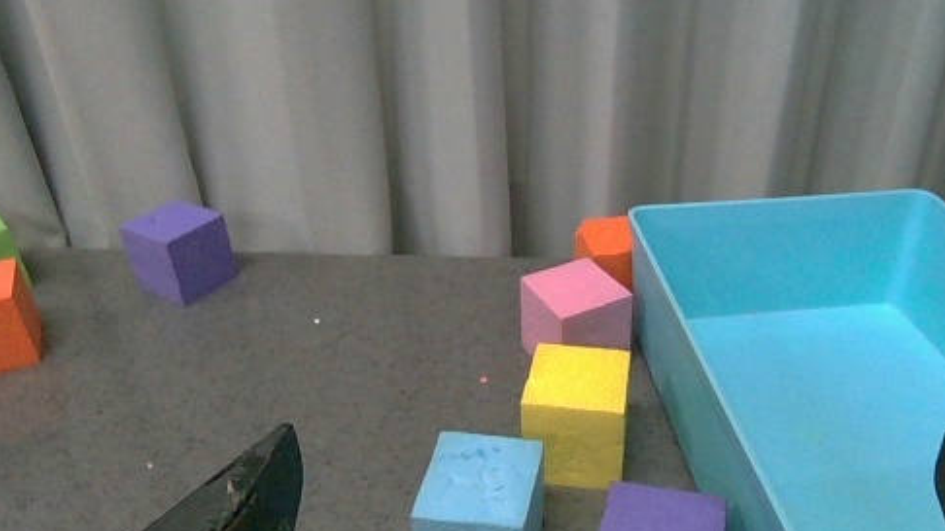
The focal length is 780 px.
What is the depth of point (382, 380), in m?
0.558
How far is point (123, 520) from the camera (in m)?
0.446
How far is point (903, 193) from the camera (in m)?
0.599
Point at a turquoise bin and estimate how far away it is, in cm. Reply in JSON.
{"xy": [821, 331], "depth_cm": 60.9}
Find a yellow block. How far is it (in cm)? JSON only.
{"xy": [580, 384], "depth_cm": 44.9}
